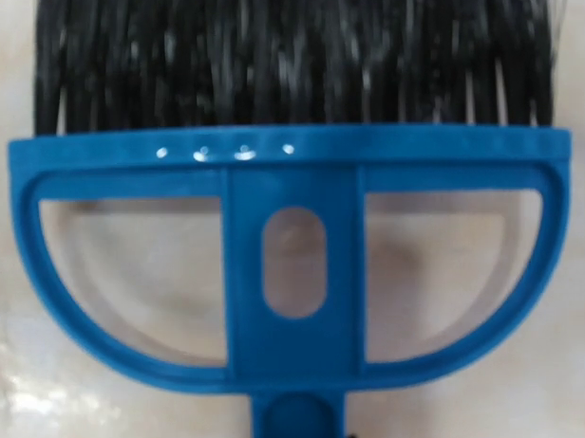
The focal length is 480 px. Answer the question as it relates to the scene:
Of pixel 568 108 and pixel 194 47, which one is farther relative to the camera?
pixel 568 108

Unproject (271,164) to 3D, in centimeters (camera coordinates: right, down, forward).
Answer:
(-0.4, -0.9, 8.2)

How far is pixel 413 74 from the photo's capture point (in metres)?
0.083

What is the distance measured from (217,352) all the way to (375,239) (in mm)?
44

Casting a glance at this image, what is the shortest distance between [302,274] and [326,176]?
31 mm

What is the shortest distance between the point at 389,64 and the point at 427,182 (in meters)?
0.022

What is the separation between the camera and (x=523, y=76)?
83 millimetres

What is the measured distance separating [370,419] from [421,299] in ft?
0.104

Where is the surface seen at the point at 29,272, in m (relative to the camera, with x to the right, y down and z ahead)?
(-0.049, 0.010, 0.083)

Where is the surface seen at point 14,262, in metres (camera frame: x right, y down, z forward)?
(-0.062, 0.010, 0.099)

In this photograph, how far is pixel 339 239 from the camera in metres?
0.084

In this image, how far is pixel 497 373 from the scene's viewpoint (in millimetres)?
116

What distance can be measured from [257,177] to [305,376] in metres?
0.037

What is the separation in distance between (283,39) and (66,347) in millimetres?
81

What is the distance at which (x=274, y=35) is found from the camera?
8.1 centimetres

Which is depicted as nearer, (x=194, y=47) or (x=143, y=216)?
(x=194, y=47)

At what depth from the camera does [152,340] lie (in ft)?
0.342

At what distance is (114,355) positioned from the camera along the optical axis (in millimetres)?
87

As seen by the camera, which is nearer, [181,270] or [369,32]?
[369,32]

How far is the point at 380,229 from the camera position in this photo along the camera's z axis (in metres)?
0.110

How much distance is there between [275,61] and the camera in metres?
0.081
